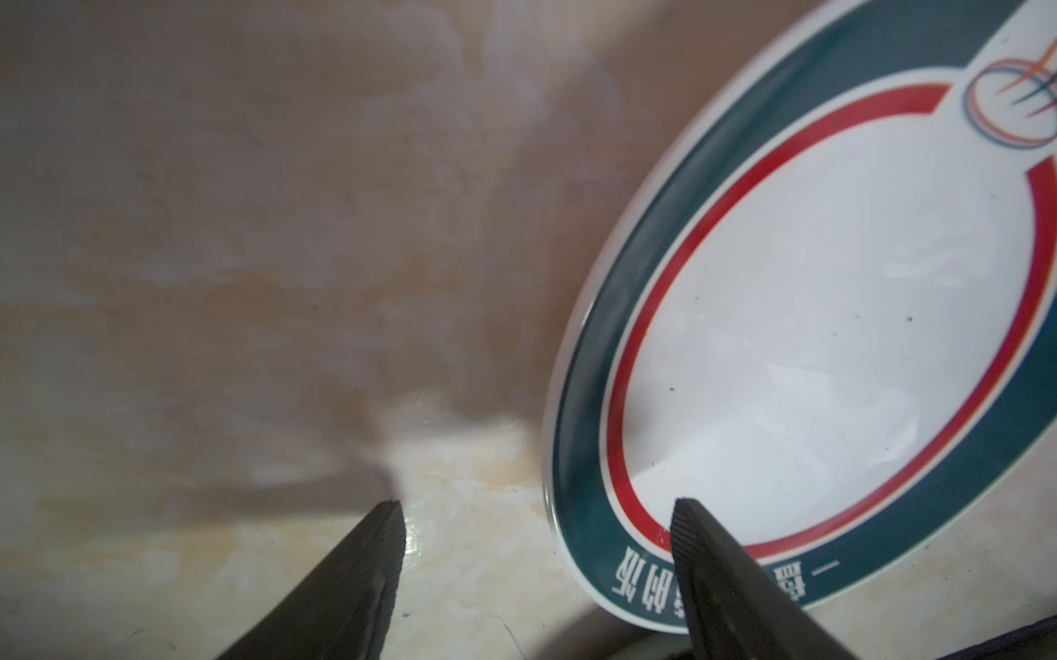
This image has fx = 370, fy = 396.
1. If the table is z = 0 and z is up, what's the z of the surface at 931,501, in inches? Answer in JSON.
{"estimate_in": 0.6}
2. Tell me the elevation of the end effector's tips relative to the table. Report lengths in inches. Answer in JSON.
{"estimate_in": 0.6}
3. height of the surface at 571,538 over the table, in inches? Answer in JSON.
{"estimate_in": 0.6}
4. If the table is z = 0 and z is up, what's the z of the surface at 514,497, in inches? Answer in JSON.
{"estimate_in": 0.0}
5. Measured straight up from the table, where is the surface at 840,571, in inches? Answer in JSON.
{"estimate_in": 0.7}
